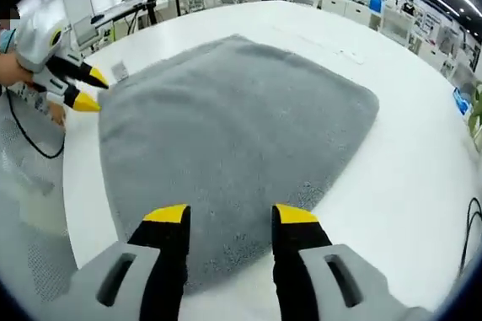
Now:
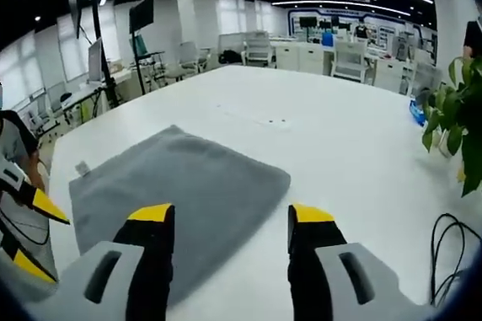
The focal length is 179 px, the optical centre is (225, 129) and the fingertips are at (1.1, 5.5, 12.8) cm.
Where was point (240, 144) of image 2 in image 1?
[320, 61]
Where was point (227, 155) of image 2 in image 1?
[310, 66]
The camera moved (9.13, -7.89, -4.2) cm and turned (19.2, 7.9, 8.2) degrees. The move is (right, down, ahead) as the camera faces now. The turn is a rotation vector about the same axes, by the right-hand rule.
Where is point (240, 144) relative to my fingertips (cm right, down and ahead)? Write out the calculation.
Match in image 1: (320, 61)
Lens distortion: too large to triangulate
Estimated depth ≈ 38.8 cm
Right of the camera ≈ 3.3 cm
Down from the camera ≈ 3.4 cm
Offset = (right, down, depth) - fingertips = (3.3, 3.4, 38.8) - (1.1, 5.5, 12.8) = (2.2, -2.1, 26.0) cm
Between the fingers? no
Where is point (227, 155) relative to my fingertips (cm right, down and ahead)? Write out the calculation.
Match in image 1: (310, 66)
Lens distortion: too large to triangulate
Estimated depth ≈ 36.0 cm
Right of the camera ≈ 0.5 cm
Down from the camera ≈ 5.4 cm
Offset = (right, down, depth) - fingertips = (0.5, 5.4, 36.0) - (1.1, 5.5, 12.8) = (-0.6, -0.1, 23.2) cm
Between the fingers? no
